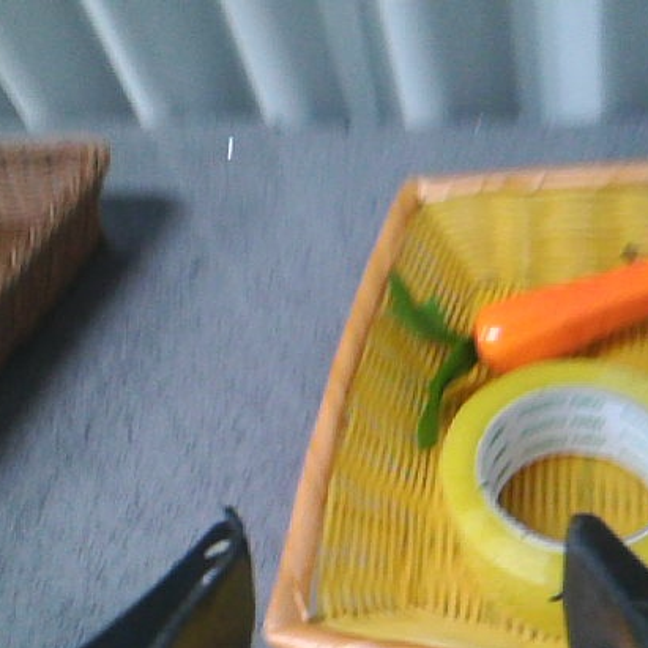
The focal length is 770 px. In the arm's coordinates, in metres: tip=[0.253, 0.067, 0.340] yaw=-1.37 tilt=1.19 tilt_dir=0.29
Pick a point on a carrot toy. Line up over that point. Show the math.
Carrot toy: at (598, 308)
Going straight down, the gripper lands: below the picture
Offset right in the picture ≈ 0.069 m
Offset up in the picture ≈ 0.239 m
Picture right, in the arm's axes = (cos(yaw), sin(yaw)) = (cos(-1.37), sin(-1.37)) = (0.199, -0.980)
Picture up, in the arm's axes = (-sin(yaw), cos(yaw)) = (0.980, 0.199)
Move = offset right × picture right + offset up × picture up = 0.069 × (0.199, -0.980) + 0.239 × (0.980, 0.199) = (0.248, -0.020) m
Goal = tip + move = (0.253, 0.067) + (0.248, -0.020) = (0.501, 0.047) m
Distance to move = √(0.248² + (-0.020)²) = 0.249 m
Lined up already (within 0.02 m)? 0.249 ≥ 0.02, so no
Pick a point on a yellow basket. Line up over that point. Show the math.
Yellow basket: at (363, 363)
Going straight down, the gripper lands: below the picture
Offset right in the picture ≈ -0.049 m
Offset up in the picture ≈ 0.210 m
Picture right, in the arm's axes = (cos(yaw), sin(yaw)) = (cos(-1.37), sin(-1.37)) = (0.199, -0.980)
Picture up, in the arm's axes = (-sin(yaw), cos(yaw)) = (0.980, 0.199)
Move = offset right × picture right + offset up × picture up = -0.049 × (0.199, -0.980) + 0.210 × (0.980, 0.199) = (0.196, 0.090) m
Goal = tip + move = (0.253, 0.067) + (0.196, 0.090) = (0.449, 0.157) m
Distance to move = √(0.196² + 0.090²) = 0.216 m
Lined up already (within 0.02 m)? 0.216 ≥ 0.02, so no
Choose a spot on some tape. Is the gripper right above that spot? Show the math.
Tape: at (582, 464)
Going straight down, the gripper lands: below the picture
Offset right in the picture ≈ 0.046 m
Offset up in the picture ≈ 0.174 m
Picture right, in the arm's axes = (cos(yaw), sin(yaw)) = (cos(-1.37), sin(-1.37)) = (0.199, -0.980)
Picture up, in the arm's axes = (-sin(yaw), cos(yaw)) = (0.980, 0.199)
Move = offset right × picture right + offset up × picture up = 0.046 × (0.199, -0.980) + 0.174 × (0.980, 0.199) = (0.180, -0.010) m
Goal = tip + move = (0.253, 0.067) + (0.180, -0.010) = (0.433, 0.057) m
Distance to move = √(0.180² + (-0.010)²) = 0.180 m
Lined up (within 0.02 m)? 0.180 ≥ 0.02, so no
